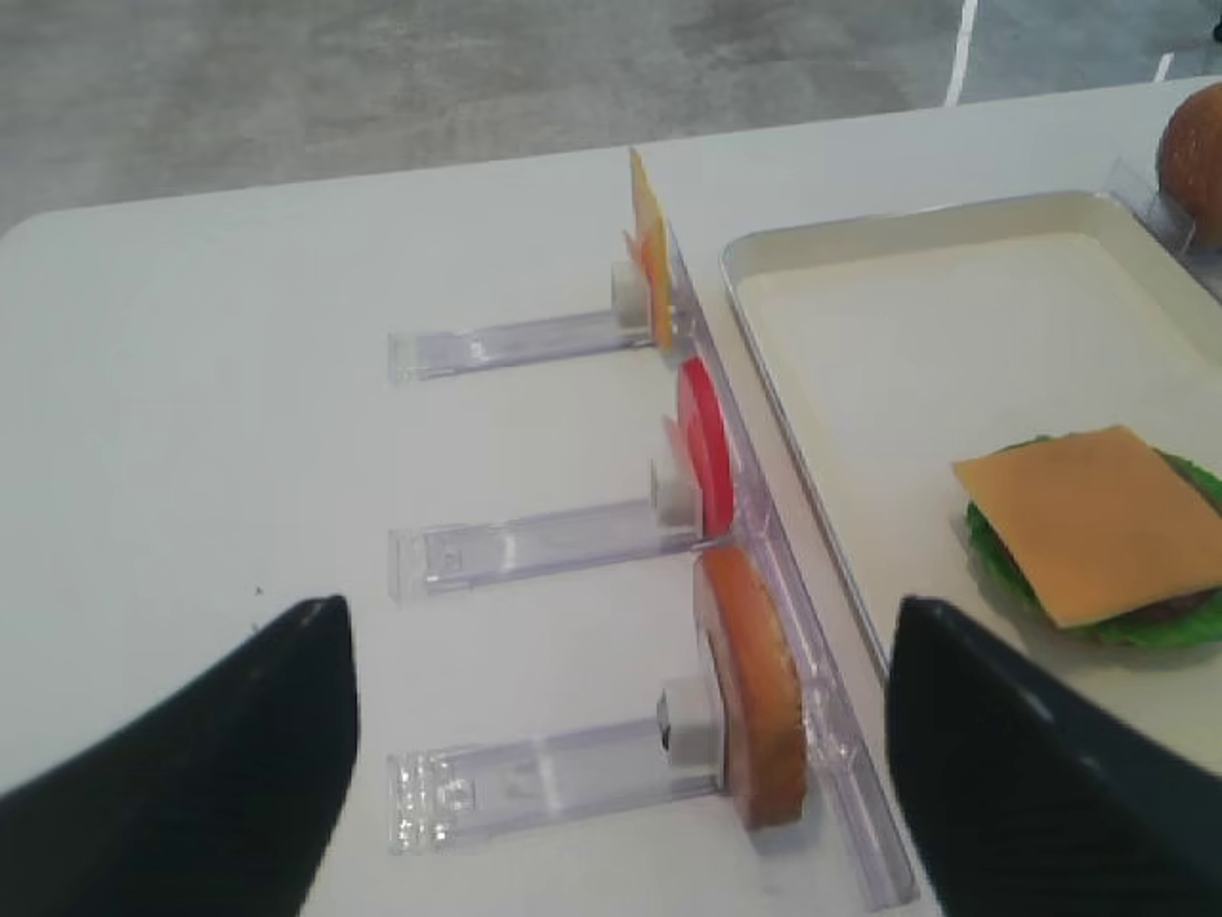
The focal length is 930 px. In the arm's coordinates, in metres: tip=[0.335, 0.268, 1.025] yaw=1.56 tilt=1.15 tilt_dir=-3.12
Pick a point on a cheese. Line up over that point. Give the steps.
Cheese: at (1104, 530)
Going straight down, the gripper lands: below the image
Offset right in the image ≈ 0.182 m
Offset up in the image ≈ 0.168 m
Image right, in the arm's axes = (cos(yaw), sin(yaw)) = (cos(1.56), sin(1.56)) = (0.011, 1.000)
Image up, in the arm's axes = (-sin(yaw), cos(yaw)) = (-1.000, 0.011)
Move = offset right * image right + offset up * image up = 0.182 * (0.011, 1.000) + 0.168 * (-1.000, 0.011) = (-0.166, 0.184) m
New position = tip + move = (0.335, 0.268) + (-0.166, 0.184) = (0.169, 0.452) m
Distance to move = sqrt((-0.166)^2 + 0.184^2) = 0.248 m
Lined up before the move (within 0.02 m)? 0.248 >= 0.02, so no
